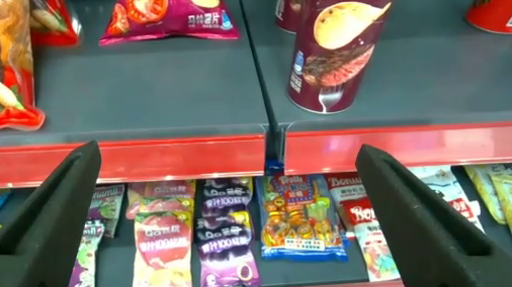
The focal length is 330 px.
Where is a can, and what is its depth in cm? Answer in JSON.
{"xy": [346, 5], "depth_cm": 23.0}
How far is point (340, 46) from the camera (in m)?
0.251
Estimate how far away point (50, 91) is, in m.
0.341
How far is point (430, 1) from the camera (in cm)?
43.6
